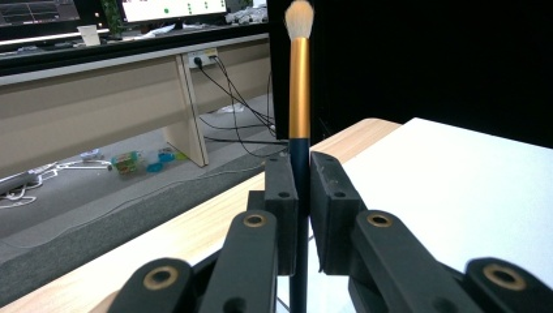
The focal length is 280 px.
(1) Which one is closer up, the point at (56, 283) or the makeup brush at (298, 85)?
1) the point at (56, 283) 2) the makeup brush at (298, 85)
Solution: 2)
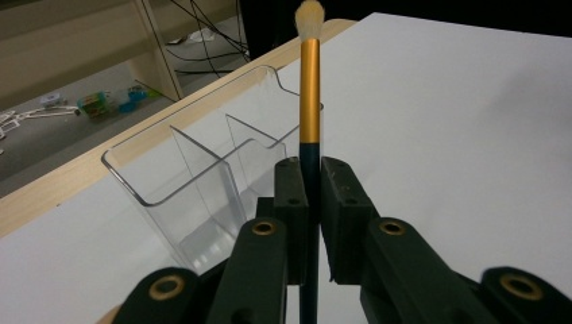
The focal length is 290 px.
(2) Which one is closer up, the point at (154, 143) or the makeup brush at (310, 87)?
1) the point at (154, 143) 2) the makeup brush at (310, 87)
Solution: 2)
